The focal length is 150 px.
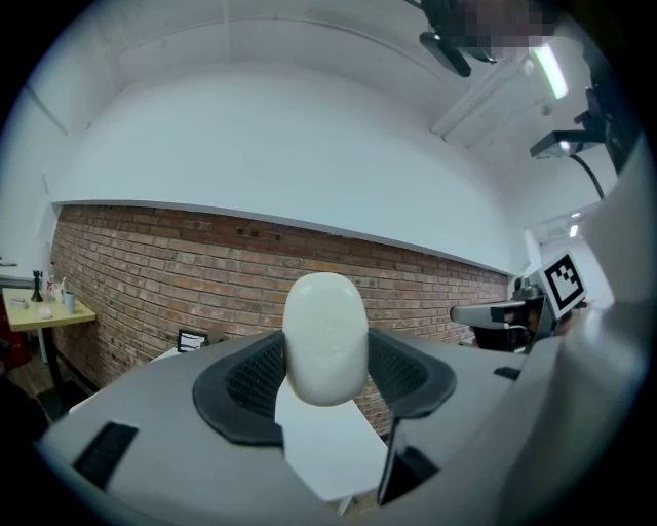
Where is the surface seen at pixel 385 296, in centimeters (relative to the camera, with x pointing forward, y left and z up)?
(85.9, -33.7, -20.6)

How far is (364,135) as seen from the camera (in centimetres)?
80.7

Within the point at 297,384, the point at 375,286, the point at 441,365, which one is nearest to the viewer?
the point at 441,365

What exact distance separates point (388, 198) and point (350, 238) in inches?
12.03

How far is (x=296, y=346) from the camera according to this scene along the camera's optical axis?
0.288 ft

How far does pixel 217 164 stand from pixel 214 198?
18.0 cm

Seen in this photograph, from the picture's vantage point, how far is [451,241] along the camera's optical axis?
2.983ft

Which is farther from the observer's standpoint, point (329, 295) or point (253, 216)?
point (253, 216)

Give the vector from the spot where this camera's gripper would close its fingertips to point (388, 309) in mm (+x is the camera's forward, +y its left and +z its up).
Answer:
(743, -349, -233)

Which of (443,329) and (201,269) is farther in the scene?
(443,329)

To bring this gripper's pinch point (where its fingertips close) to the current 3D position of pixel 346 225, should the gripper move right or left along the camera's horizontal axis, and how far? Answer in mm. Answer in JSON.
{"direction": "right", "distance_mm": 77}

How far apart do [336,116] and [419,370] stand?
1197 mm

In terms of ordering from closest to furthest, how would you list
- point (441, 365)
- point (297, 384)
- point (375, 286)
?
point (441, 365) < point (297, 384) < point (375, 286)

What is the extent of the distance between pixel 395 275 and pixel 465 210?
3.129ft

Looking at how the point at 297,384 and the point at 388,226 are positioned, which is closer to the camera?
the point at 297,384

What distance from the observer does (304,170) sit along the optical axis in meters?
0.660

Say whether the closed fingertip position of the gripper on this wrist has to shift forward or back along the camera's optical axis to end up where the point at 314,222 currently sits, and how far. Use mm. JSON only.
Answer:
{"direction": "forward", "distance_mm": 535}

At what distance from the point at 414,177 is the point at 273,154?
34.16 inches

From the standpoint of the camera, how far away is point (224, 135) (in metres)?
0.565

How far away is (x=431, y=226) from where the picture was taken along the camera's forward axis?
0.859m

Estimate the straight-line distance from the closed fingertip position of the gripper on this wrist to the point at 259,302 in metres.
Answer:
0.659

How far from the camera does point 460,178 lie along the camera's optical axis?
43.72 inches

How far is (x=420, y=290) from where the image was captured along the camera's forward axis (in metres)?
0.946

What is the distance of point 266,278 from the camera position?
2.270 feet

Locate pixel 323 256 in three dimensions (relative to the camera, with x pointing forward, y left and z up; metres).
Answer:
(0.786, 0.019, 0.024)

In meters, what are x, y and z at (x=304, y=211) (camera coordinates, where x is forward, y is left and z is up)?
(0.637, 0.099, 0.213)

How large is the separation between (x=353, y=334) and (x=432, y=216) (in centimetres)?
108.5
